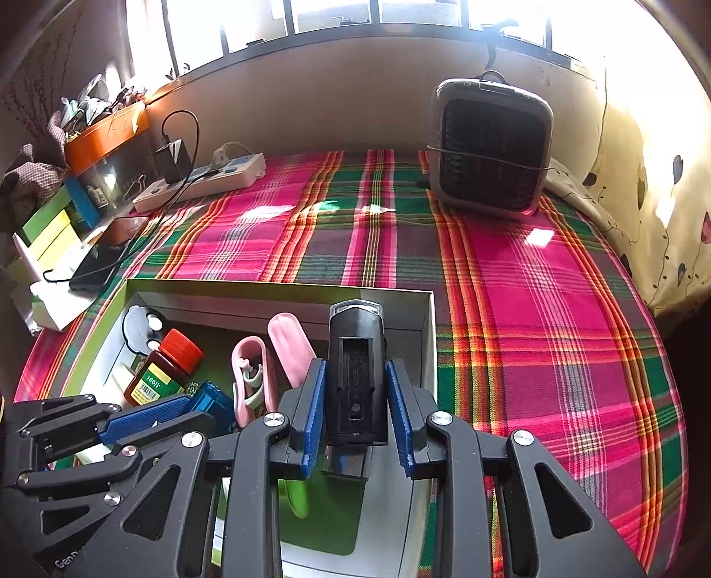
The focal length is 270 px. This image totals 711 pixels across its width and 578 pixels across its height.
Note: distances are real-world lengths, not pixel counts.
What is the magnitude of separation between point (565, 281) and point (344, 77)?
1.359ft

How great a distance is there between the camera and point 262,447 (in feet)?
0.215

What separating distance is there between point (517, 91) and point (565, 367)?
221mm

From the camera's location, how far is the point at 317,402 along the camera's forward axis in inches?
3.62

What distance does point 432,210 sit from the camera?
256mm

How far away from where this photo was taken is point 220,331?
17.5 cm

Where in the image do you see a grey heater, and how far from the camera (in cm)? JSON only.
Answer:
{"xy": [488, 146], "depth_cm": 19.1}

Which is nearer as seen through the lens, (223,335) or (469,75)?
(223,335)

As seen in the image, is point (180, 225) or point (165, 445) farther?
point (180, 225)

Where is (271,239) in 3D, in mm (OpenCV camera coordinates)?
(-77, -55, 242)

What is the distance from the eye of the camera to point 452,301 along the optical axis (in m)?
0.179

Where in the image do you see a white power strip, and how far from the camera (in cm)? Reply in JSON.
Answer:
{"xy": [199, 182], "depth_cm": 32.9}

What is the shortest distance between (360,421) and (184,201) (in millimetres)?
415

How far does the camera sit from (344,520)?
9.6cm

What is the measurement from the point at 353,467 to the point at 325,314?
0.279ft

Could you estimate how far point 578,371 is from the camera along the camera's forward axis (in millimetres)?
130

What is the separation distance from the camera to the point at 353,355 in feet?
0.374

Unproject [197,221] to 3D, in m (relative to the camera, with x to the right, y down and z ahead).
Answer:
(-0.190, -0.093, 0.284)

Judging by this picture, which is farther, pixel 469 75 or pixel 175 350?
pixel 469 75
